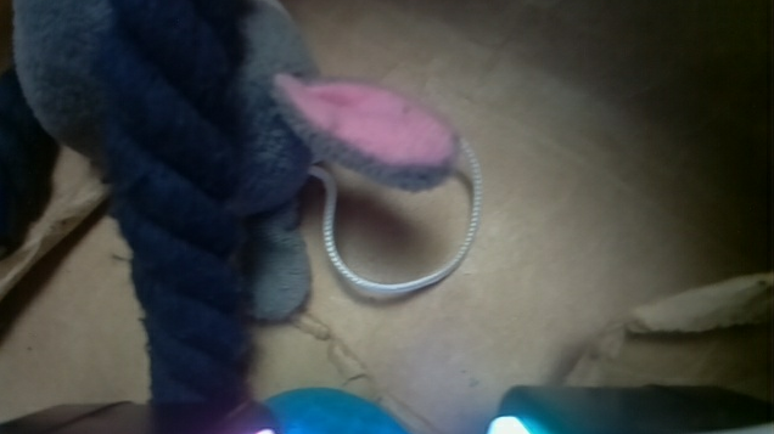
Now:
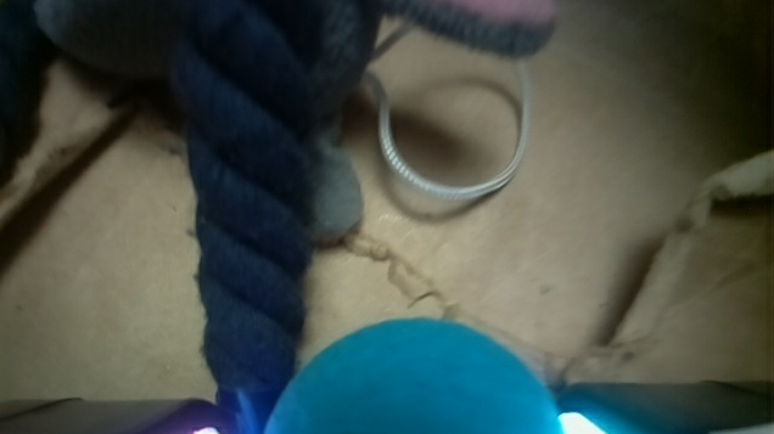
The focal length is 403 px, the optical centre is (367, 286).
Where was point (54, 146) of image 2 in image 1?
[56, 219]
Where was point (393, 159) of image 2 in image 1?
[331, 254]
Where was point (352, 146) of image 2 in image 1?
[308, 228]
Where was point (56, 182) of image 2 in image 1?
[63, 243]
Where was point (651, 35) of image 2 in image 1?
[631, 119]
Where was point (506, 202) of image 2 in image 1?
[447, 292]
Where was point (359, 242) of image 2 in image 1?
[305, 320]
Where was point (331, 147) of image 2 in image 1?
[284, 233]
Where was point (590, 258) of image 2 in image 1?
[523, 355]
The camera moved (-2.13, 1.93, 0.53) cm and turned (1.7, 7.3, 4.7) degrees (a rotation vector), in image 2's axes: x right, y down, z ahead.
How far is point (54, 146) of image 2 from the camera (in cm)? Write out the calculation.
Same point in image 1: (56, 219)
Lens distortion: too large to triangulate
Estimated depth ≈ 7.0 cm
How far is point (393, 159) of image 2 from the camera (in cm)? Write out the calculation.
Same point in image 1: (331, 254)
Lens distortion: small
Corrected for the turn = (331, 254) rotated by (-1.7, -7.3, -4.7) degrees = (276, 271)
Parallax in x = 276 − 393 = -117 px
Pixels from centre = 276 − 367 = -91 px
Depth = (focal length × move right − pixels from centre × move ahead) / parallax = (403 × (-2.13) − (-91) × 0.53) / (-117) = (-858.39 − (-48.23)) / (-117) = -810.16 / (-117) = 6.9 cm
